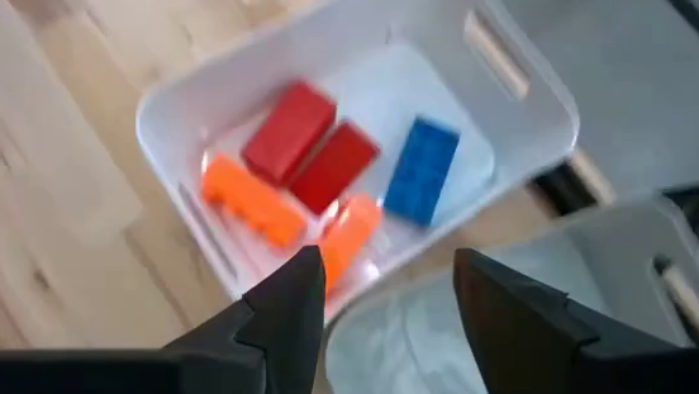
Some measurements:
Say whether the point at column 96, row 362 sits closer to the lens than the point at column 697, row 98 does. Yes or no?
Yes
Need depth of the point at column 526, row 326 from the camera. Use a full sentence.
The point at column 526, row 326 appears at a camera distance of 7.1 centimetres.
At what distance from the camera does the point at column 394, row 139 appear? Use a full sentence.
In this image, the depth of the point at column 394, row 139 is roughly 28.5 centimetres.
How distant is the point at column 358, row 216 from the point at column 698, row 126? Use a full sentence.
The point at column 698, row 126 and the point at column 358, row 216 are 151.5 centimetres apart.
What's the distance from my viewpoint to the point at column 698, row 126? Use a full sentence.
The point at column 698, row 126 sits 126.9 centimetres from the camera.
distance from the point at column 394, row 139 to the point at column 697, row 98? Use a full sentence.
The straight-line distance between the point at column 394, row 139 and the point at column 697, row 98 is 149.9 centimetres.
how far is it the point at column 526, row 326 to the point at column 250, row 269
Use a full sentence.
The point at column 526, row 326 and the point at column 250, row 269 sit about 21.2 centimetres from each other.
